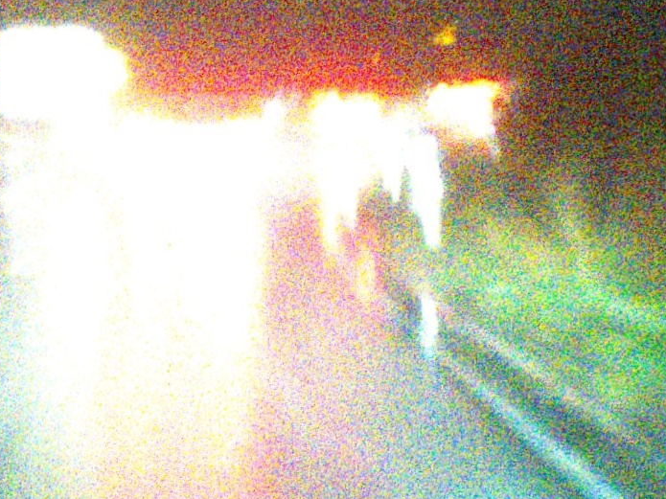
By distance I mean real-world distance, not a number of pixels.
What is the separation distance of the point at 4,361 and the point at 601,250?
7034 mm

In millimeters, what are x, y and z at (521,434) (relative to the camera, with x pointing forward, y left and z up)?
(7696, -892, -837)

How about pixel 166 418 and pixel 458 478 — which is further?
pixel 166 418

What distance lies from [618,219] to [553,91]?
1004 cm

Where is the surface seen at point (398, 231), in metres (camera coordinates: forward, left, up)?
(18.97, -0.77, 0.22)

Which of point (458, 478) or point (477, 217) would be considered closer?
point (458, 478)

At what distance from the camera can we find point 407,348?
410 inches

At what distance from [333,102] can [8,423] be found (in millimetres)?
41024

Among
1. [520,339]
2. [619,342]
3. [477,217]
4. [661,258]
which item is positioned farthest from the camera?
[477,217]

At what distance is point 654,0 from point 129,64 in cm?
2387

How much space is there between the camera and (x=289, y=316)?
1151cm

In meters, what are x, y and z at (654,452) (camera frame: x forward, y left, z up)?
(7.44, -1.46, -0.88)

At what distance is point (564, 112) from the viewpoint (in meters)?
26.7

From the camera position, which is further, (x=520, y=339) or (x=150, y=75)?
(x=150, y=75)

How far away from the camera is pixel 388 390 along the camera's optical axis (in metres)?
8.60

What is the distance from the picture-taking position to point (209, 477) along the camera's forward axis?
654 cm

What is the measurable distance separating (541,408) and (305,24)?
6301cm

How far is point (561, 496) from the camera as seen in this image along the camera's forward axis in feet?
21.2

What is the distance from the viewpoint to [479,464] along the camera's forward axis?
6.97 metres

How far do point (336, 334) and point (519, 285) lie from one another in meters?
2.71

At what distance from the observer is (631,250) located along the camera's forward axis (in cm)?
1626

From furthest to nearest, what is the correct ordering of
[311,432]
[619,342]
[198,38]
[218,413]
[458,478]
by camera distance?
1. [198,38]
2. [619,342]
3. [218,413]
4. [311,432]
5. [458,478]

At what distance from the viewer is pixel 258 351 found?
395 inches
